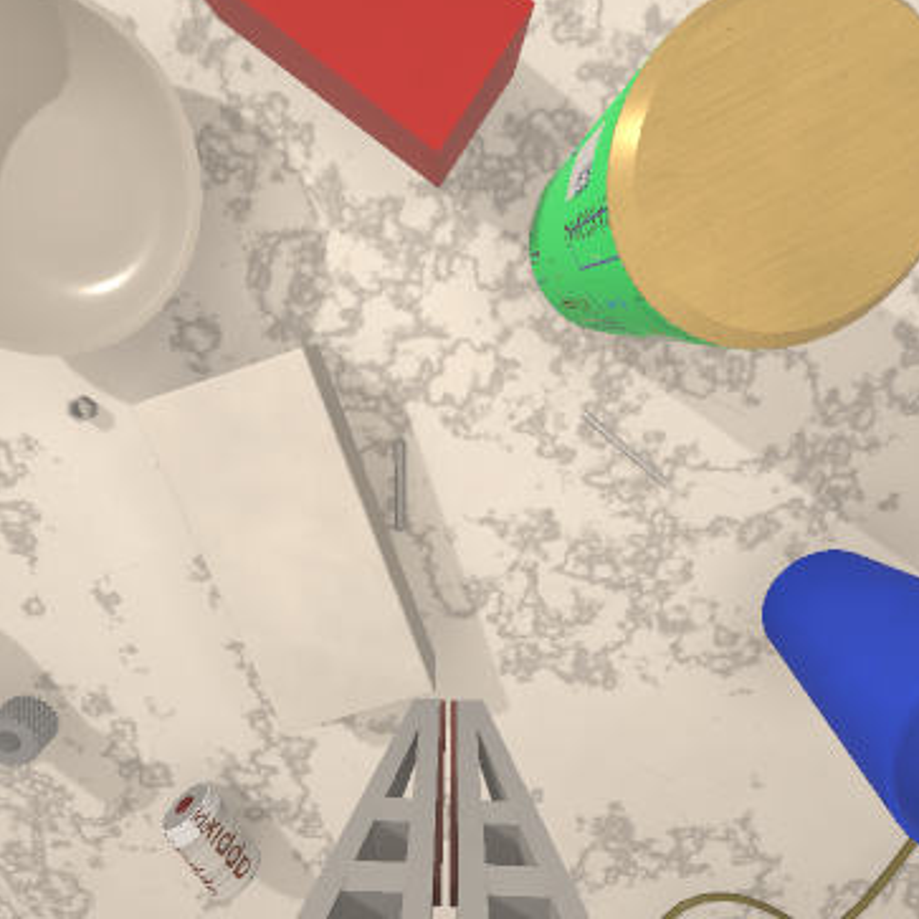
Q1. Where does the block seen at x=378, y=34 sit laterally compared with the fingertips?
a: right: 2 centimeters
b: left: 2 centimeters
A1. b

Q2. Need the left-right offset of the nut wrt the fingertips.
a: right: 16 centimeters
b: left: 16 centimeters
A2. b

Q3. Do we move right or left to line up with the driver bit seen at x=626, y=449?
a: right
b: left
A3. a

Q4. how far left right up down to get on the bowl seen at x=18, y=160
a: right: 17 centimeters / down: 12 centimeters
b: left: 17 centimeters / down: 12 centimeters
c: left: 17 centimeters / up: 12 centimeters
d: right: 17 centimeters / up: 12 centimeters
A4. c

